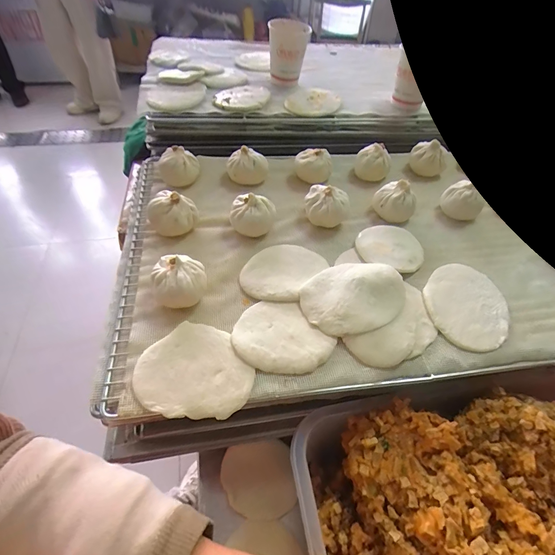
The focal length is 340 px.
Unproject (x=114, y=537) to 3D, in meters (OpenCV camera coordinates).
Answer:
(-0.090, 0.145, 0.190)

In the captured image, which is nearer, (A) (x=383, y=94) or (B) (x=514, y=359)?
(B) (x=514, y=359)

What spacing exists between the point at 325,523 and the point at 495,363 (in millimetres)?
226

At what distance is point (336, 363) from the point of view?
0.324 metres

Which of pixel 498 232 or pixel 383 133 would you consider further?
pixel 383 133

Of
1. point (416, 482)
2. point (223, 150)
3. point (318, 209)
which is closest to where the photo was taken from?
point (416, 482)

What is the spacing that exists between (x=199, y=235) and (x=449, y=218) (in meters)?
0.351

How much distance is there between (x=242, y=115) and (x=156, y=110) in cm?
13.3

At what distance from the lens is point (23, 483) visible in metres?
0.202

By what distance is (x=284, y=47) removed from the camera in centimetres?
60.3

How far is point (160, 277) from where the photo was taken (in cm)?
33.7

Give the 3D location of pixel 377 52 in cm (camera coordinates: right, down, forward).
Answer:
(23.6, -53.3, 81.1)

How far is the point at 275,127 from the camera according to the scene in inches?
22.99

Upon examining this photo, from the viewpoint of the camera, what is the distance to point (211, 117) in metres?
0.556

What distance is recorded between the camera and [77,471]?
22.2 centimetres

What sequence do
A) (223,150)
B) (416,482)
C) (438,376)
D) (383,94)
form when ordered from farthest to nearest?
(383,94)
(223,150)
(438,376)
(416,482)

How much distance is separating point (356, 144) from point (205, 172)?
0.947 ft

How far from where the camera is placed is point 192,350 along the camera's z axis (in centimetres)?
31.7

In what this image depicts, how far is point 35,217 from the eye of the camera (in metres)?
1.793

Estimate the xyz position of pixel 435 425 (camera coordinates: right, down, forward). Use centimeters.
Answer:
(14.5, 13.6, 31.4)

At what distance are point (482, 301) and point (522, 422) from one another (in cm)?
12.7

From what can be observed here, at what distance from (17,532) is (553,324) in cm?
49.4

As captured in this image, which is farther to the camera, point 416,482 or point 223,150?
point 223,150
